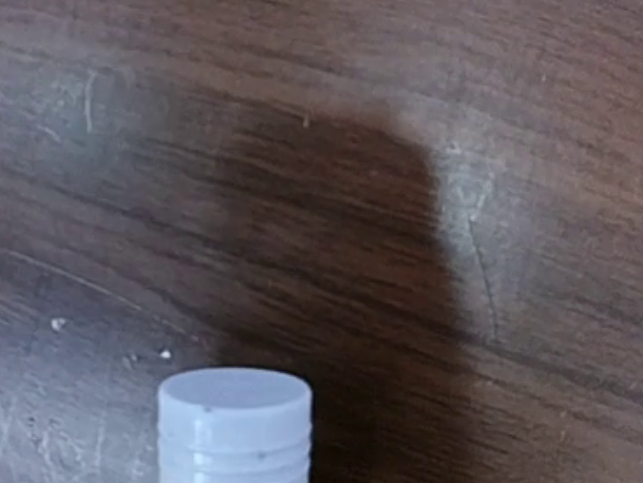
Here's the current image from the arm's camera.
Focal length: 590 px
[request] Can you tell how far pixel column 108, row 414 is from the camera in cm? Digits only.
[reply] 10.1
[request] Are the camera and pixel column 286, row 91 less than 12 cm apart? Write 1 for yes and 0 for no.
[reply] 1
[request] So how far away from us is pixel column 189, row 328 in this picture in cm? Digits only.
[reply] 10.0
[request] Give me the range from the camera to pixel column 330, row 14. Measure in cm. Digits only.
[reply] 9.6
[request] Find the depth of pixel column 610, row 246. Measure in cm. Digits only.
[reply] 9.3
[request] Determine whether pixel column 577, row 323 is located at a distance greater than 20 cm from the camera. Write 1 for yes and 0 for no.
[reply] 0
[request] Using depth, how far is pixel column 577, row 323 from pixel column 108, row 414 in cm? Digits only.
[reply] 8.5
